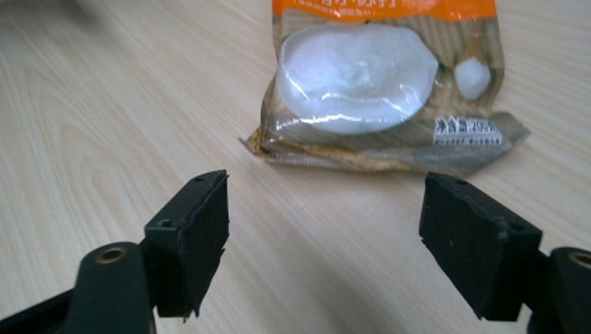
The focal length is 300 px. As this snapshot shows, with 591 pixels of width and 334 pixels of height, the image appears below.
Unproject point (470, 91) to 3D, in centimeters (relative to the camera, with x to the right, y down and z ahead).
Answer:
(9.8, -4.2, 16.8)

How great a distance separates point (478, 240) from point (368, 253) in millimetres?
73

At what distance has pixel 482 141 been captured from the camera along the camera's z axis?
152 mm

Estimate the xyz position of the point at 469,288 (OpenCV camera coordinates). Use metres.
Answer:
(0.043, 0.030, 0.074)

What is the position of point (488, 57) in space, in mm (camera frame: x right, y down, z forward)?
(112, -63, 174)

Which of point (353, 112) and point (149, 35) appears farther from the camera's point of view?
point (149, 35)

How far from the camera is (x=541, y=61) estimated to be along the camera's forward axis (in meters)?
0.190

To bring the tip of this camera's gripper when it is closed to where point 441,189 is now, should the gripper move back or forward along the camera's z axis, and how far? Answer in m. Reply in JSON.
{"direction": "back", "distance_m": 0.026}

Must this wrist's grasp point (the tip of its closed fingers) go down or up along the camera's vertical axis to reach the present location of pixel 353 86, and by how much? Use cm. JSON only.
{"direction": "up", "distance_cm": 4.9}

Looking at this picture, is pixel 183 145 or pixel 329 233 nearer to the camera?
pixel 329 233

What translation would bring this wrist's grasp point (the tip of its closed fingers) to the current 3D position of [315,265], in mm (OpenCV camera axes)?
(1, 39, 28)

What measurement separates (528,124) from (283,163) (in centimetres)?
13.9

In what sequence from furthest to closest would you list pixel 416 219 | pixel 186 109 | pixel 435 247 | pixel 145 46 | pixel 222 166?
pixel 145 46 → pixel 186 109 → pixel 222 166 → pixel 416 219 → pixel 435 247

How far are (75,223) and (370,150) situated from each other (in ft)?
0.539

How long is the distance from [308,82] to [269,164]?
0.163 feet

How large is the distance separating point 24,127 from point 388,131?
0.241 metres

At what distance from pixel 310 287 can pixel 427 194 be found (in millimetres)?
70

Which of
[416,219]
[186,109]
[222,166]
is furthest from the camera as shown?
[186,109]

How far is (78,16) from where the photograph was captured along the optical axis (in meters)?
0.275

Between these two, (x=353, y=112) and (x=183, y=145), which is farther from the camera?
(x=183, y=145)

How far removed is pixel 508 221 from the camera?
66 millimetres

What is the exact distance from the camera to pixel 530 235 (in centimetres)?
6.3

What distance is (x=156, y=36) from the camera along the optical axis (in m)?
0.245

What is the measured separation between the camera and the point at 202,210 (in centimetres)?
7.6

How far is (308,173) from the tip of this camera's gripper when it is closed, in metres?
0.053

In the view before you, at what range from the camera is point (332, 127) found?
155mm

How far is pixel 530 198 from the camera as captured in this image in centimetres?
14.7
